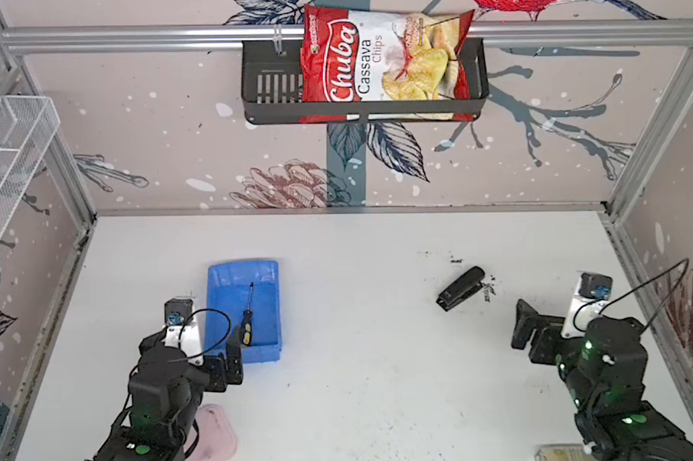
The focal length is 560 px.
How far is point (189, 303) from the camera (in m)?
0.726
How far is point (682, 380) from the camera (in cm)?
100.3
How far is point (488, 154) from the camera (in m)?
1.177
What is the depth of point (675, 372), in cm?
100.0
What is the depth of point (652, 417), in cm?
62.7
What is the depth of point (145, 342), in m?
0.773
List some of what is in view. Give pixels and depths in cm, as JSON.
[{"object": "black stapler", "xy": [469, 284], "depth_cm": 106.0}, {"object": "red cassava chips bag", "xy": [347, 54], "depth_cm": 89.0}]
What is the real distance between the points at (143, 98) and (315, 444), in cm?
71.3
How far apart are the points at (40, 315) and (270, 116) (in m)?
0.624
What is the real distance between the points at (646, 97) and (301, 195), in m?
0.716
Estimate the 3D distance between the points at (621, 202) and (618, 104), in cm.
25.0
